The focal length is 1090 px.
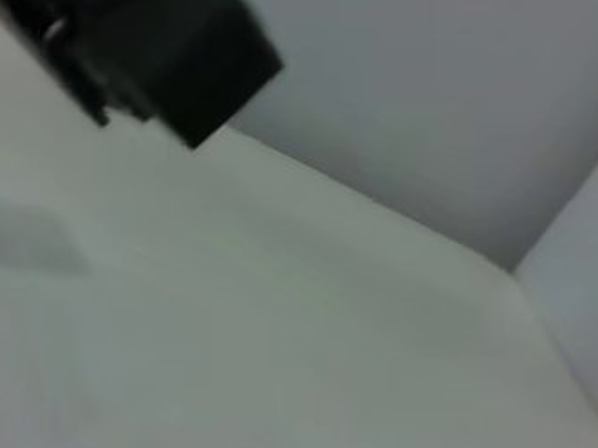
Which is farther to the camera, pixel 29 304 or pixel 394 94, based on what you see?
pixel 394 94

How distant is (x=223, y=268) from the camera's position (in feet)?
1.599

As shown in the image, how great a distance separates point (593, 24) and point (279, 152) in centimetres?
20.1

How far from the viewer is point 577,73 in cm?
68.4

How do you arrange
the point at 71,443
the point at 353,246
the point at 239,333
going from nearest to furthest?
1. the point at 71,443
2. the point at 239,333
3. the point at 353,246

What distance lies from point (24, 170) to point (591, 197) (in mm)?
353

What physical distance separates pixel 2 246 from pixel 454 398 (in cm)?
22.5

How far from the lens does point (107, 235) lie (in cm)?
45.6

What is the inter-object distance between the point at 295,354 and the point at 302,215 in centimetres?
14.8

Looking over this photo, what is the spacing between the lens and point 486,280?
684 millimetres

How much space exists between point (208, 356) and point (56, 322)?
0.210 ft

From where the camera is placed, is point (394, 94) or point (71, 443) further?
point (394, 94)

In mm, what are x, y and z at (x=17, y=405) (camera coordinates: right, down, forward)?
(-87, 56, 333)

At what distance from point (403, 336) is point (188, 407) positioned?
179mm

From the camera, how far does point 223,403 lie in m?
0.395

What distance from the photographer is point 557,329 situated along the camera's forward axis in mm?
644

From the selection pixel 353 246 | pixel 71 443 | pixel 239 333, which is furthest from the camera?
pixel 353 246

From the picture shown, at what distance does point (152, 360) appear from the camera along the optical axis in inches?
15.52

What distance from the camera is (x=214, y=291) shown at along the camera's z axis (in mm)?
465

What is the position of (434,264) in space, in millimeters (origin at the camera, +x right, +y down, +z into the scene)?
(80, 24, 653)

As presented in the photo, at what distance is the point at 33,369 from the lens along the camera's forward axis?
1.158ft

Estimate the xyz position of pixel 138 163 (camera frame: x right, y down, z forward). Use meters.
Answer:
(-0.079, -0.030, 0.537)

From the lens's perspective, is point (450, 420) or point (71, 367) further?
point (450, 420)
